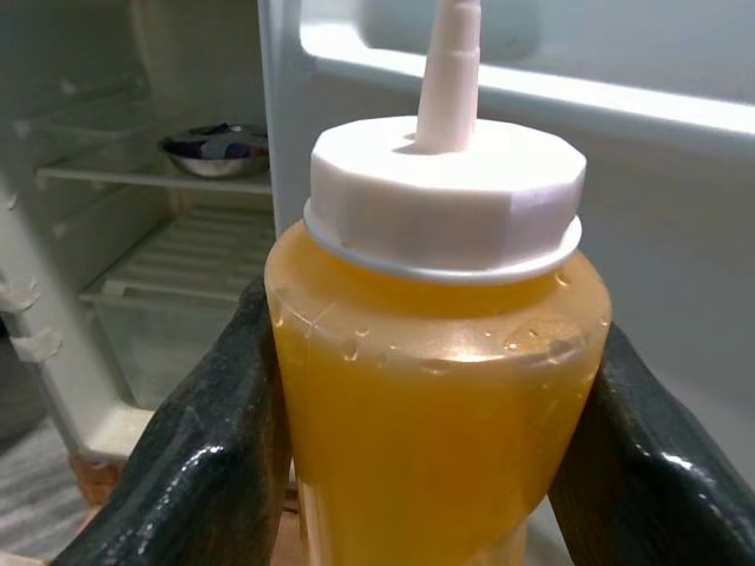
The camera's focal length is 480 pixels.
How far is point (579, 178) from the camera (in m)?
0.06
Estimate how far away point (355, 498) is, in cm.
6.8
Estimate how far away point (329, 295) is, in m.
0.06
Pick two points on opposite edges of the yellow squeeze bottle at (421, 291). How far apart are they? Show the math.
Actual size ≈ 4.7 cm
Edges: (271, 314), (591, 266)
Apparent size = √((591 − 271)² + (314 − 266)²) = 324 px
